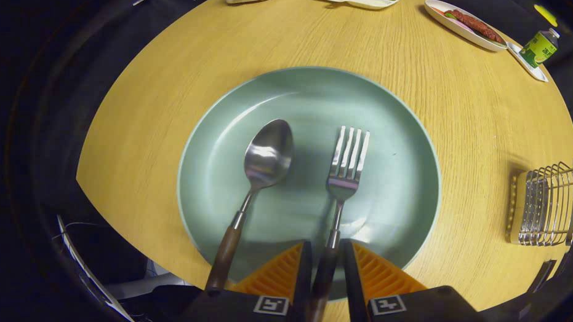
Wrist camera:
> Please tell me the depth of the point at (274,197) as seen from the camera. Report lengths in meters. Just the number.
0.159
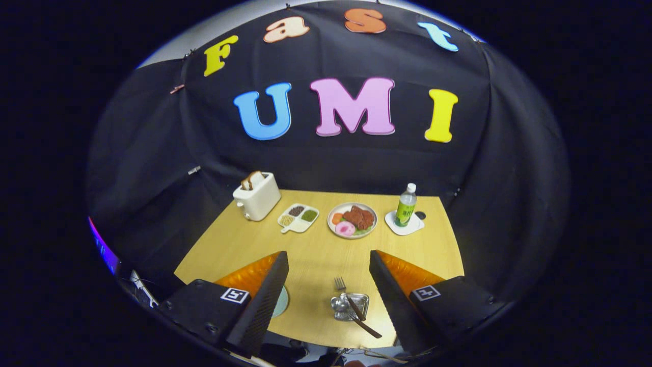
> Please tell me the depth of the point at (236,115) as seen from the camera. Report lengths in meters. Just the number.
0.710
